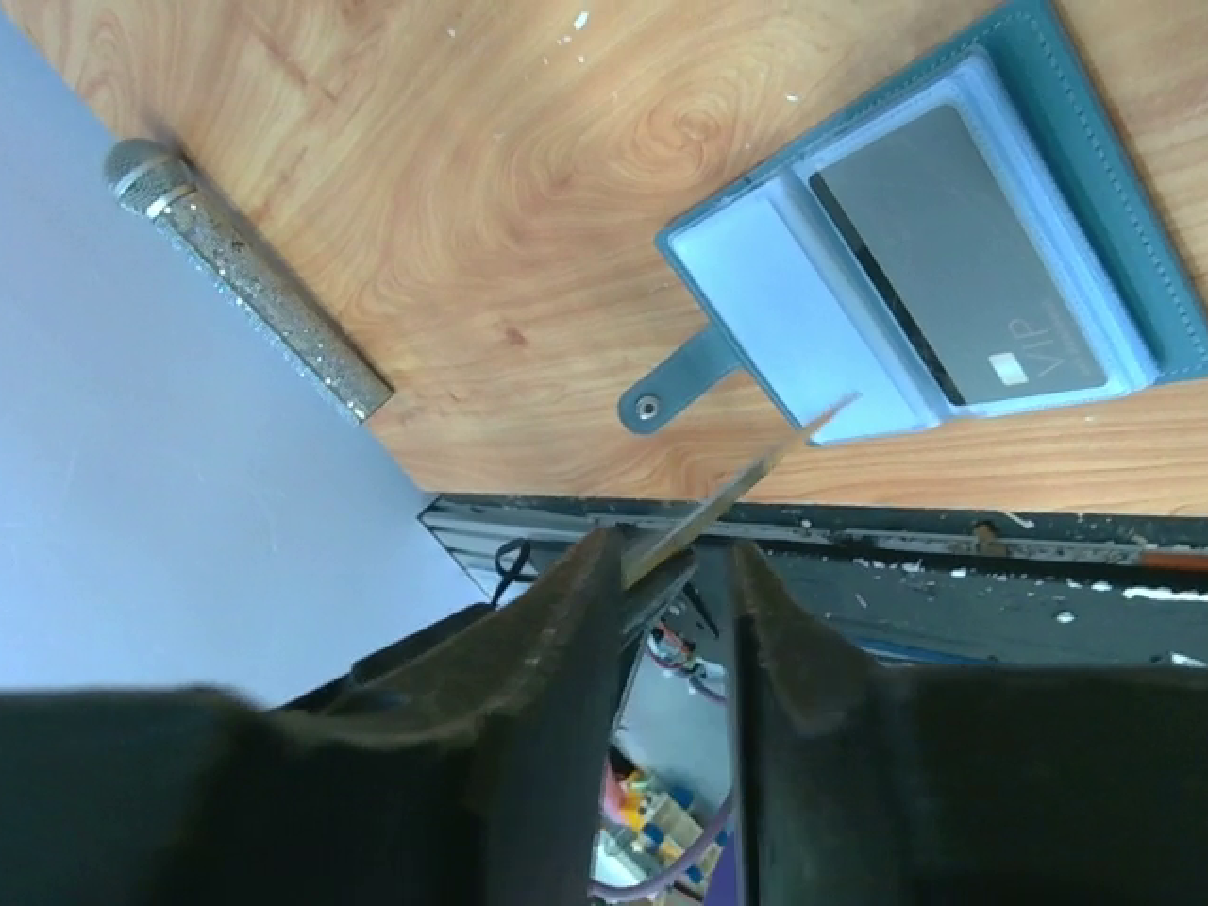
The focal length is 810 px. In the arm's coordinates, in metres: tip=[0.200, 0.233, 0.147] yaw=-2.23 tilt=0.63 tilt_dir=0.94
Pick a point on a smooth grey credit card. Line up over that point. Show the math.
Smooth grey credit card: pixel (914, 199)
Where the gripper would land: (956, 224)
Gap right in the image ≈ -0.012 m
Gap up in the image ≈ 0.003 m
Image right, in the arm's axes = (cos(yaw), sin(yaw)) = (cos(-2.23), sin(-2.23)) = (-0.612, -0.790)
Image up, in the arm's axes = (-sin(yaw), cos(yaw)) = (0.790, -0.612)
Move = gap right × image right + gap up × image up = -0.012 × (-0.612, -0.790) + 0.003 × (0.790, -0.612) = (0.010, 0.008) m
Goal = tip + move = (0.200, 0.233) + (0.010, 0.008) = (0.210, 0.241) m
Distance to move = √(0.010² + 0.008²) = 0.013 m
Lined up already (within 0.02 m)? 0.013 < 0.02, so yes
